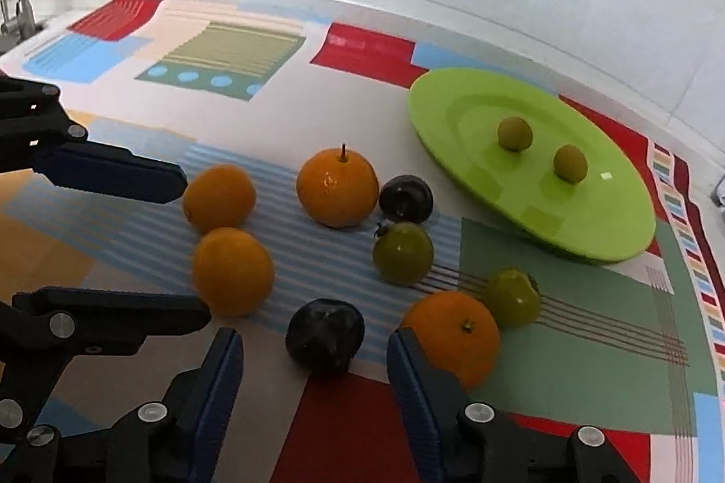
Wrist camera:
Would you mind estimating how wide the dark fruit @ (325, 329) is in cm?

2.6 centimeters

Tell me which of the green plate and the dark fruit @ (325, 329) sits nearer to the lens.

the dark fruit

what depth is the orange @ (456, 329) at
(in cm)

13.1 centimeters

